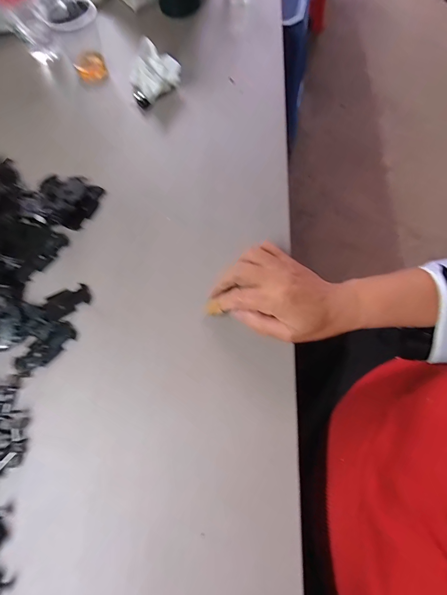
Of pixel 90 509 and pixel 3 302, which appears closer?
pixel 90 509

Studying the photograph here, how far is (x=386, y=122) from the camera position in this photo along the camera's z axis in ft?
4.75

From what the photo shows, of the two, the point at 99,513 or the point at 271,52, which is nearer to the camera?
the point at 99,513

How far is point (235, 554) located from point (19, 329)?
0.29 meters

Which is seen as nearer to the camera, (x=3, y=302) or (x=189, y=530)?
(x=189, y=530)

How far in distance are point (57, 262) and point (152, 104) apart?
265 mm

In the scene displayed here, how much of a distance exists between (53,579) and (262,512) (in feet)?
0.59

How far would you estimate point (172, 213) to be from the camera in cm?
37.3

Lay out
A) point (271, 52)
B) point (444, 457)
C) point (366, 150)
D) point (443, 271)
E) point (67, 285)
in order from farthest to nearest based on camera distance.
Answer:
1. point (366, 150)
2. point (271, 52)
3. point (67, 285)
4. point (443, 271)
5. point (444, 457)

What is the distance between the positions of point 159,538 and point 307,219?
1088 millimetres

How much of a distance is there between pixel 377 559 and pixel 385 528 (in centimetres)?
2.4

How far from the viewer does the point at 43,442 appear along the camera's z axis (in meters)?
0.29

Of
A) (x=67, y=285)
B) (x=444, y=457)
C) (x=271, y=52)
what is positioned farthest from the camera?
(x=271, y=52)

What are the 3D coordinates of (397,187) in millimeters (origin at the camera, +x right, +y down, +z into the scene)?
(713, -450, 1294)

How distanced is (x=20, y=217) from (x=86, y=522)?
0.33 m

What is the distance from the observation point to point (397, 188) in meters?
1.29

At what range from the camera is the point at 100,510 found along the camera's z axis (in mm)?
275

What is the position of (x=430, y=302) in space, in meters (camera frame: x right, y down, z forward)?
(0.198, 0.005, 0.303)

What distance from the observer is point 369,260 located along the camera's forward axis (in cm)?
113.1

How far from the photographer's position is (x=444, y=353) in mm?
321

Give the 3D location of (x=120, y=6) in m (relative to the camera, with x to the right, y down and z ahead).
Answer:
(-0.177, -0.500, 0.541)

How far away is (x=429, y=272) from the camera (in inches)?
12.30

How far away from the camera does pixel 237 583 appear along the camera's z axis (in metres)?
0.25
